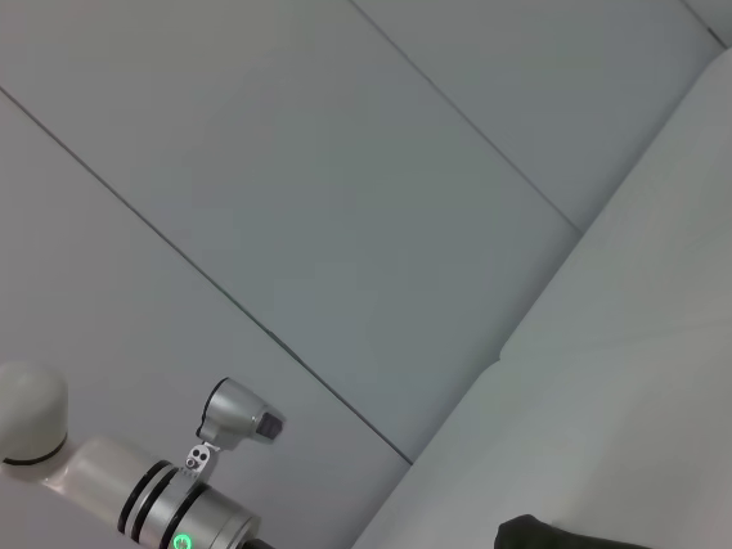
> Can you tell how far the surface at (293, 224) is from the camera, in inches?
36.5 inches
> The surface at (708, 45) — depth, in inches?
45.4 inches
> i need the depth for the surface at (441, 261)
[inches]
38.4 inches
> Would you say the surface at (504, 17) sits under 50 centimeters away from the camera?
no
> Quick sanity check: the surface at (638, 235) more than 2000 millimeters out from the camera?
no
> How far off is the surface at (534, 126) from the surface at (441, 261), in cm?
23.5 centimeters
